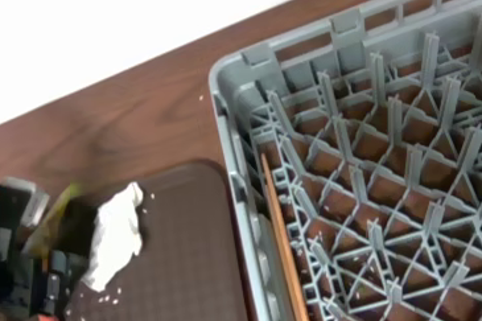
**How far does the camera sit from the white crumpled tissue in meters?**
It's about 0.505 m away.

